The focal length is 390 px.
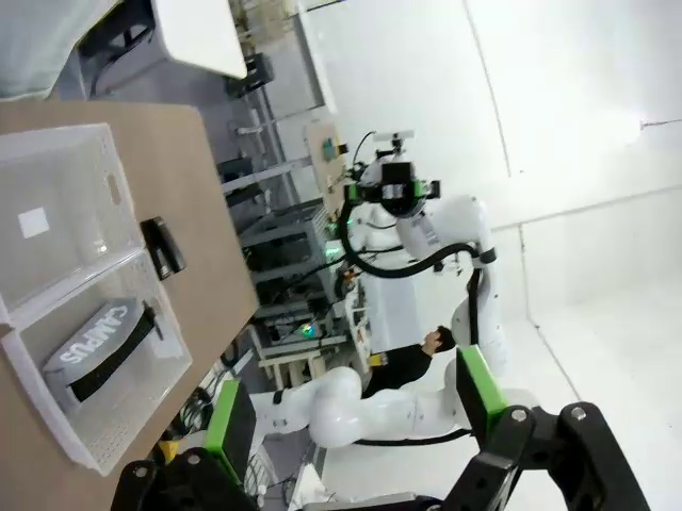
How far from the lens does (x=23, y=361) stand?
31.5 cm

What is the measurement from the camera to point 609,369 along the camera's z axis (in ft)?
8.640

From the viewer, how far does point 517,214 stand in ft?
11.823

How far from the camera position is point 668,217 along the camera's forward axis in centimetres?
318.4

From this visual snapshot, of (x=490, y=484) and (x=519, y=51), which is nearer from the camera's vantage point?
(x=490, y=484)

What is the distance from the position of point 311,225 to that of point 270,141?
189.0 cm

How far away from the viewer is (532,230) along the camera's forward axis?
11.862 ft

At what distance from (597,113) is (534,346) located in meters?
2.438

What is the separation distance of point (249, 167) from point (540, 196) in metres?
2.778

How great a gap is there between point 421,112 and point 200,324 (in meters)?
3.241

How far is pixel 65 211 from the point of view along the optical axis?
0.477 meters

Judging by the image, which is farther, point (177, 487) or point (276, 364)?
point (276, 364)

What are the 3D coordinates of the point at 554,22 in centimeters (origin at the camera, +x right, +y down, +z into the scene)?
(205.0, -230.6, 282.2)

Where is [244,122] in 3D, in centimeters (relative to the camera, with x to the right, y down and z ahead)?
(-93.6, -132.9, 346.8)

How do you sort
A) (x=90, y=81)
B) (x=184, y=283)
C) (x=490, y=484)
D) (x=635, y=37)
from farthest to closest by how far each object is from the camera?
1. (x=635, y=37)
2. (x=90, y=81)
3. (x=184, y=283)
4. (x=490, y=484)

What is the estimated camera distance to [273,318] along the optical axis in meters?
3.057

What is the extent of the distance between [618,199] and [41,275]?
441.8cm

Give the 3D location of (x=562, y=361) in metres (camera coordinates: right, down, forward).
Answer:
(1.992, 0.906, 3.038)

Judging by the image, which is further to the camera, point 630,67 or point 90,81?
point 630,67

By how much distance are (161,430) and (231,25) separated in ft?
4.729

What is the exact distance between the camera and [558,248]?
11.857ft

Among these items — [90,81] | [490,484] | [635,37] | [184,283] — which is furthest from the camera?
[635,37]

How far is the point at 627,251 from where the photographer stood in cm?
343.8
